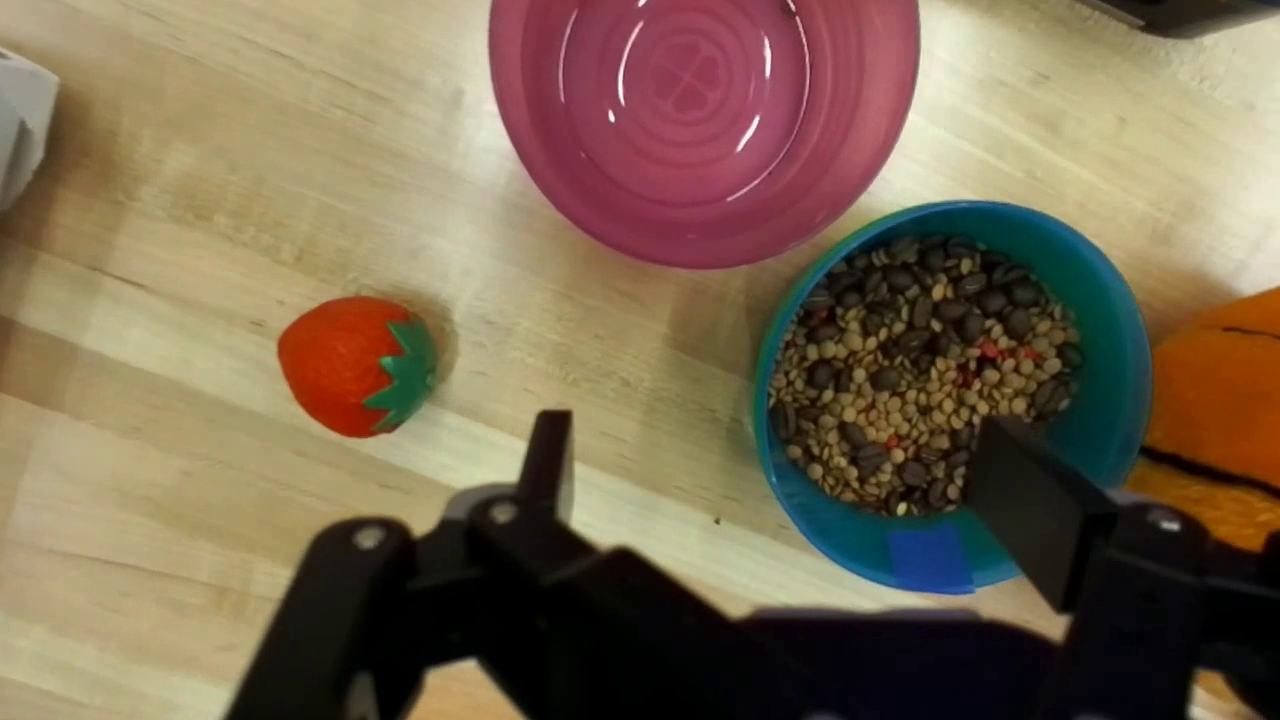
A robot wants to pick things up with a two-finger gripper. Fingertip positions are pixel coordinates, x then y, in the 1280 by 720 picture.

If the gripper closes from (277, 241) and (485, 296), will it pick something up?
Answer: No

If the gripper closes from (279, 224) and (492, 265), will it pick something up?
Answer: No

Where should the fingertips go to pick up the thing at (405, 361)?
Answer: [[311, 271], [425, 445]]

